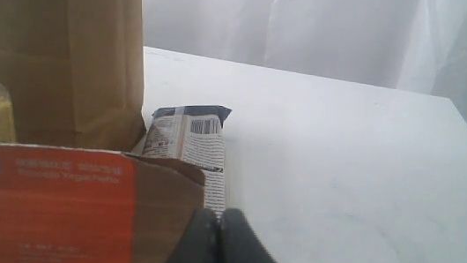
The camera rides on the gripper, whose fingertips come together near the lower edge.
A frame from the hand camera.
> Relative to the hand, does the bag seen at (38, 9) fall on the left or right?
left
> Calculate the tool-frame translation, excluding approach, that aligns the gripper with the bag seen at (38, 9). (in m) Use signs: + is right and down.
-0.121, -0.043
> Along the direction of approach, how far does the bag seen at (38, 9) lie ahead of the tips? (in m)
0.220
